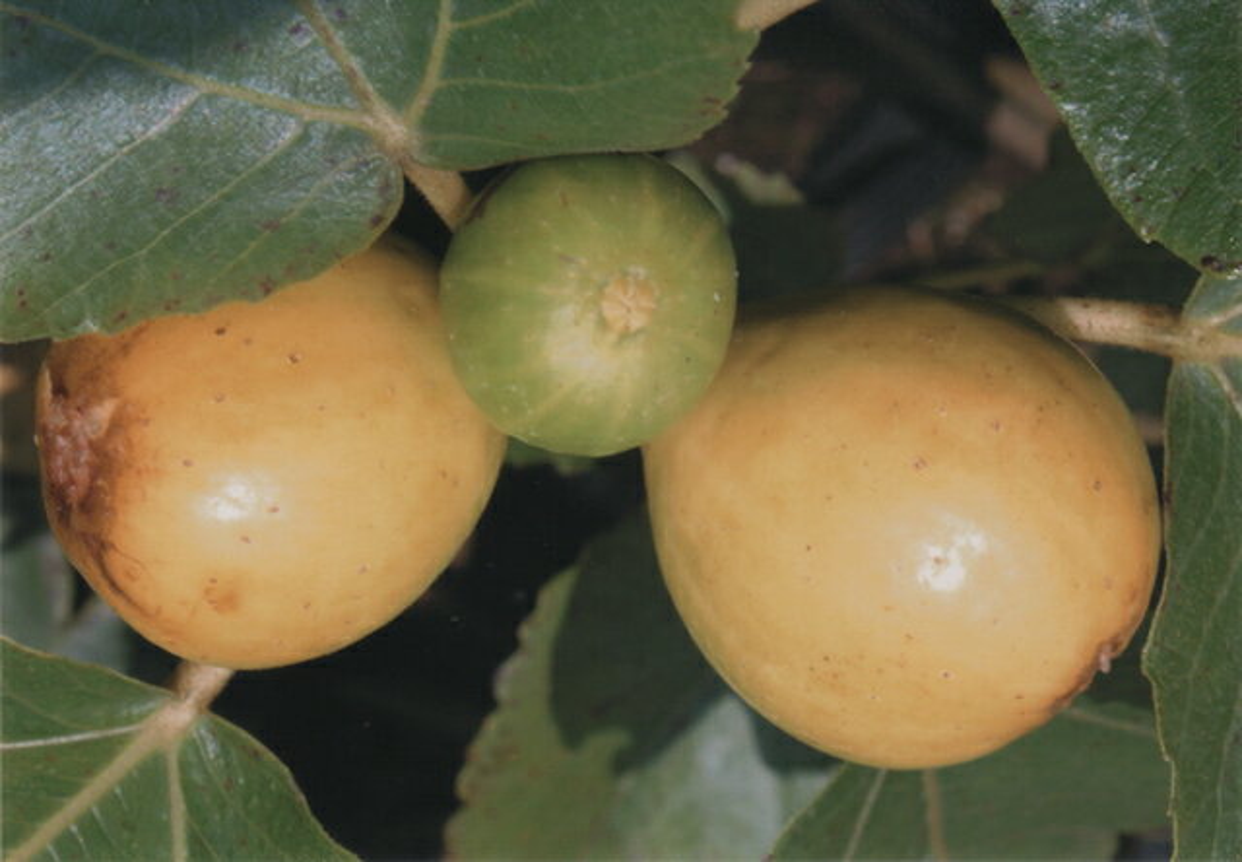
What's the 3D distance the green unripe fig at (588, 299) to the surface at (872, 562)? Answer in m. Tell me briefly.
Best guess: 0.025 m.

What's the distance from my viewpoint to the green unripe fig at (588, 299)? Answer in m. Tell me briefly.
Approximately 0.150 m.

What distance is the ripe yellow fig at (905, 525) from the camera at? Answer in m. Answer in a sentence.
It's roughly 0.155 m from the lens.

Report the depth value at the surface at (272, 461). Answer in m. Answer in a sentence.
The depth is 0.155 m.

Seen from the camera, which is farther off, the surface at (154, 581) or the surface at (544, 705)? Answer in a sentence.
That would be the surface at (544, 705).

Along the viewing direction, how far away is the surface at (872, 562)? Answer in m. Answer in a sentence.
It's 0.155 m away.

